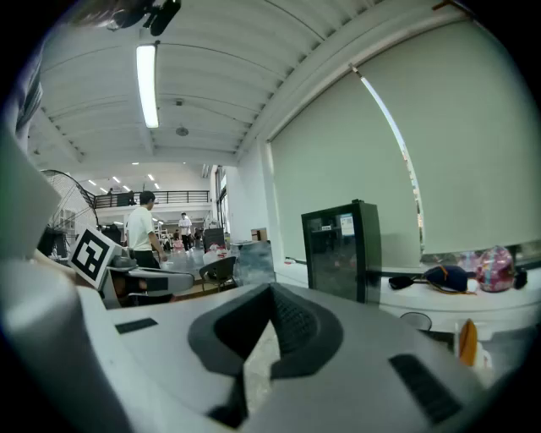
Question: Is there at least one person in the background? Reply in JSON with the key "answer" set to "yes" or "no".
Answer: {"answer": "yes"}

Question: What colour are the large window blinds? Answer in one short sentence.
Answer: The blinds are pale green.

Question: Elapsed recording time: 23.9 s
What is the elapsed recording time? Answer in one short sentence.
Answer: The elapsed recording time is 23.9 s.

Question: Looking from the camera, how much further away is the spot at pixel (x=282, y=198) than the spot at pixel (x=329, y=233)?
Answer: approximately 1.30 m

Question: Report the point-to-point distance between the fridge at (x=342, y=250) and the spot at pixel (x=243, y=124).
Answer: approximately 2.55 m

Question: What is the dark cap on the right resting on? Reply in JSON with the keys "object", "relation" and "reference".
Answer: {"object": "dark cap", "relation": "on", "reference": "white ledge"}

